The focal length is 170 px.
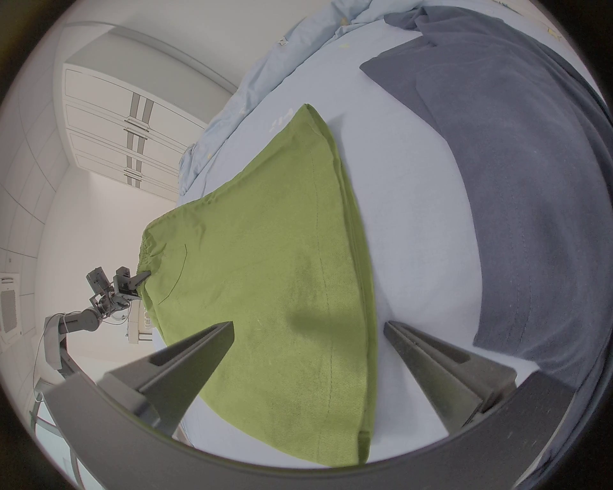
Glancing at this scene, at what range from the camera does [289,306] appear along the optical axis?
10.1 cm

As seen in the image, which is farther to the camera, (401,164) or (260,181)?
(260,181)

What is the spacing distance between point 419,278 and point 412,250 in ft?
0.050

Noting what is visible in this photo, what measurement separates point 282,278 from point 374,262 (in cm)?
6.1

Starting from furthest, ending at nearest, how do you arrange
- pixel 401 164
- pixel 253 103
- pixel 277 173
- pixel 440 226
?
pixel 253 103
pixel 277 173
pixel 401 164
pixel 440 226

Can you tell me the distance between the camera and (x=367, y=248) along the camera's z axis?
94 mm

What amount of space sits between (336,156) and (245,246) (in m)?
0.114

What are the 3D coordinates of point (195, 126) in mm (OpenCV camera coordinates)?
(-800, -852, 887)

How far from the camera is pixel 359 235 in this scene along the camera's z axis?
0.322 feet

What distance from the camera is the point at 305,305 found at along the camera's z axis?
9.6 cm

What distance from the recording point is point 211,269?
7.36 inches

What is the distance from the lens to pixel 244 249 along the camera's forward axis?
153mm

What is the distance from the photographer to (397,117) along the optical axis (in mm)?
99

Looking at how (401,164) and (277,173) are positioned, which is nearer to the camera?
(401,164)

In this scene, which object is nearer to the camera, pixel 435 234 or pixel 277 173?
pixel 435 234

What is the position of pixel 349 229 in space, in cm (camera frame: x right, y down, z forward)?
(2.6, -1.0, 10.0)

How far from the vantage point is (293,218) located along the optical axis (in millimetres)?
125

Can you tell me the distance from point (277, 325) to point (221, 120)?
2.186ft

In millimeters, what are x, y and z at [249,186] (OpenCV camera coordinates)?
(-64, -66, 175)

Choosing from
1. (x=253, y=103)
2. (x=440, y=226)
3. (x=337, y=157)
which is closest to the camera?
(x=440, y=226)

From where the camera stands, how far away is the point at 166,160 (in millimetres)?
1154

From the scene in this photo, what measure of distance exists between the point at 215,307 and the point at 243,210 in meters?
0.109

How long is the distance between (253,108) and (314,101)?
32.9 cm
